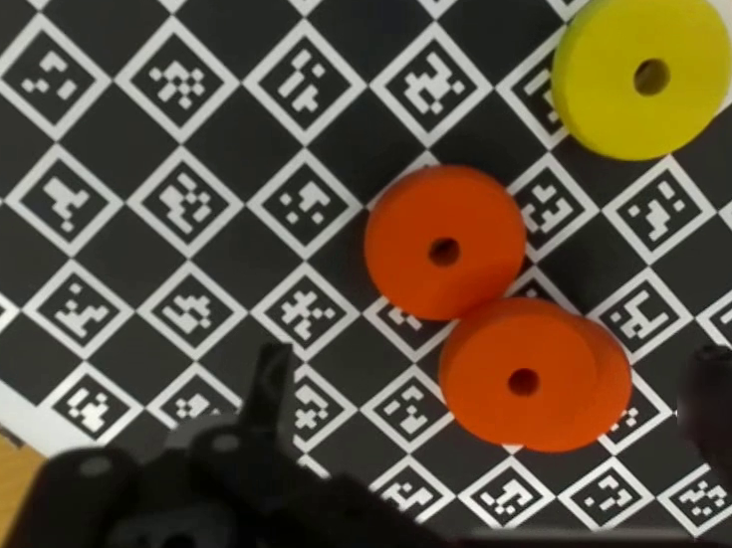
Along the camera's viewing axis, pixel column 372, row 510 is 9 centimetres out.
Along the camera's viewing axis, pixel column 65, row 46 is 16 centimetres out.
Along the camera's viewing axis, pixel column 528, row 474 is 20 centimetres out.
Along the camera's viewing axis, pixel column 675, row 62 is 15 centimetres out.
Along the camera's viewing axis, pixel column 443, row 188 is 16 centimetres out.
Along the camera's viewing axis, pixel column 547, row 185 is 17 centimetres out.
